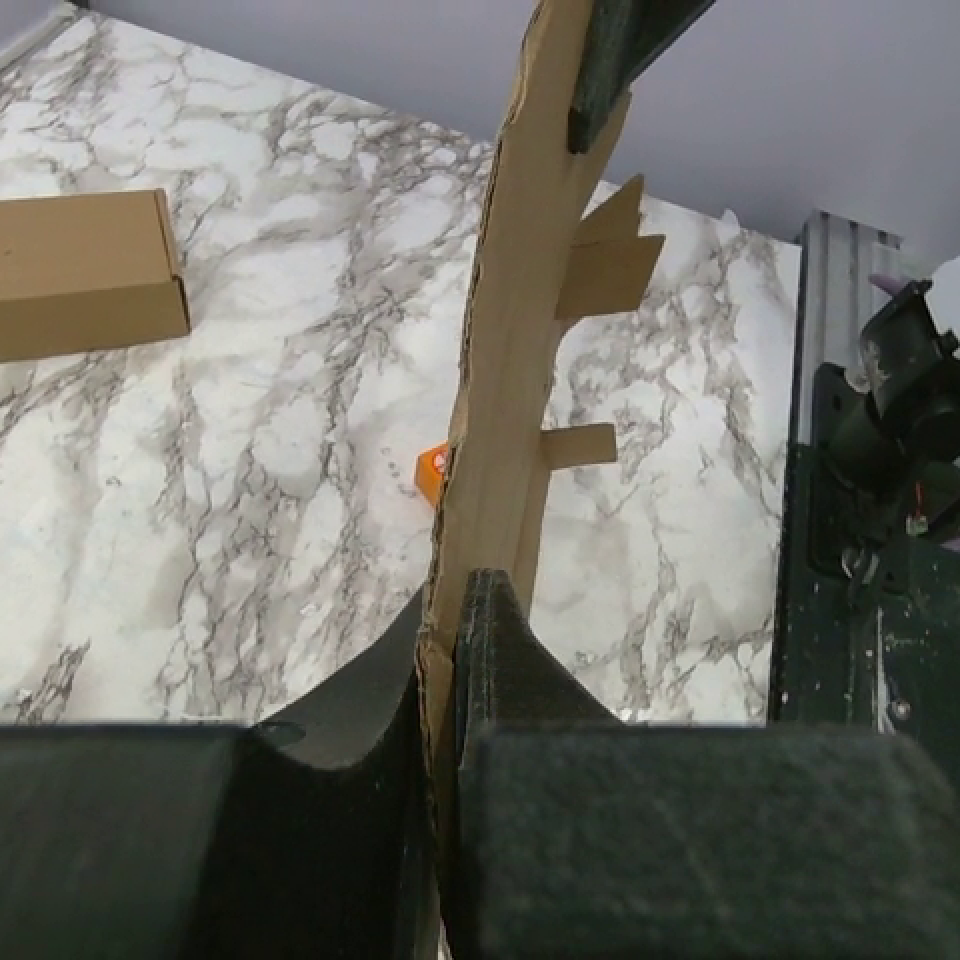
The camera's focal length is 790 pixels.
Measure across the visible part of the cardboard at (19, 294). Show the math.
True size: about 10.6 cm
Endpoints: (12, 200), (25, 359)
Size in pixels = sqrt((25 - 12)^2 + (359 - 200)^2) = 160 px
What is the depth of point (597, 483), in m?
0.538
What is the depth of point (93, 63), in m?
0.690
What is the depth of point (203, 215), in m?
0.609
